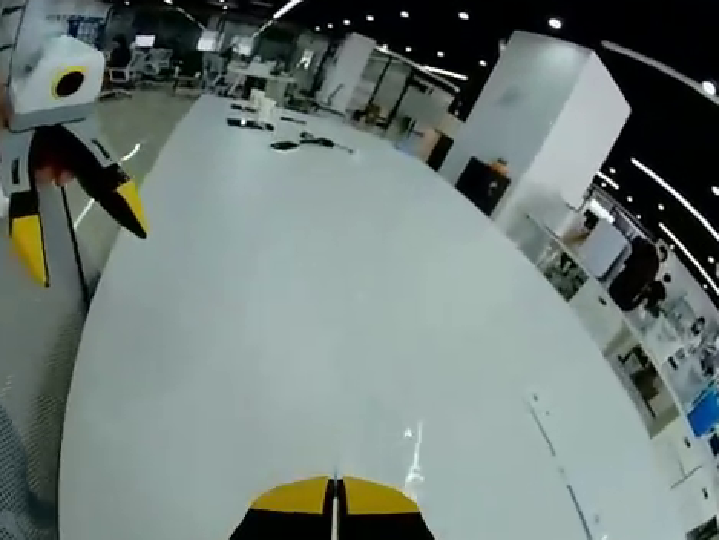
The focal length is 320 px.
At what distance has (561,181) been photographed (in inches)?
104.65

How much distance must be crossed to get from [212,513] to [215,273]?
27.1 cm

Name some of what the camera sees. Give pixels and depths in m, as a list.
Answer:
- bag (413, 437): 0.296 m
- table (302, 296): 0.398 m

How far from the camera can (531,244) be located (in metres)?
3.04

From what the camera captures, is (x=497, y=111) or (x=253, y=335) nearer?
(x=253, y=335)

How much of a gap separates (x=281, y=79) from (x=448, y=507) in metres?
5.74

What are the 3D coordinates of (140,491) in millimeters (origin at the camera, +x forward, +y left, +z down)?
(150, 156, 152)

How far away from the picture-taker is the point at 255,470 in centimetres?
20.8

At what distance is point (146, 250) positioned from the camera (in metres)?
0.34

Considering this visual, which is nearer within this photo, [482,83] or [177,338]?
[177,338]

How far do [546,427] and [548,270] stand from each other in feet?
9.06

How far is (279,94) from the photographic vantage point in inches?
188.50

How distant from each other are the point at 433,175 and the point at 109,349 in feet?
4.86

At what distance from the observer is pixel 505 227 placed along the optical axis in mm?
2804

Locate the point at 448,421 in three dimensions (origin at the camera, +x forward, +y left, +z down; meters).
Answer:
(0.333, -0.106, 0.169)

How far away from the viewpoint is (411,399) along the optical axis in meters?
0.34

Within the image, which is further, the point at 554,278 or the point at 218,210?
the point at 554,278

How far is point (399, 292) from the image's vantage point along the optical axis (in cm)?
50.5
